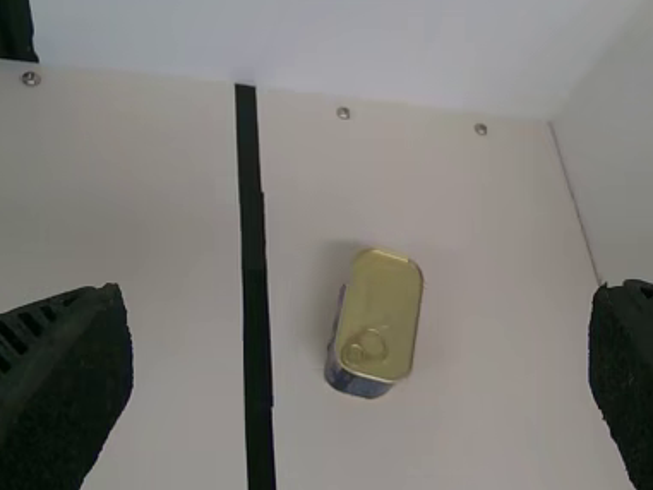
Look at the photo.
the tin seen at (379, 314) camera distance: 47.7 cm
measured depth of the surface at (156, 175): 54.9 cm
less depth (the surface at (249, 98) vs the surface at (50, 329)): the surface at (50, 329)
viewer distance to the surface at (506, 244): 59.5 cm
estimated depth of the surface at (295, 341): 50.3 cm
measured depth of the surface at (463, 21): 56.9 cm
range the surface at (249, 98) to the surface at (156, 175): 11.7 cm
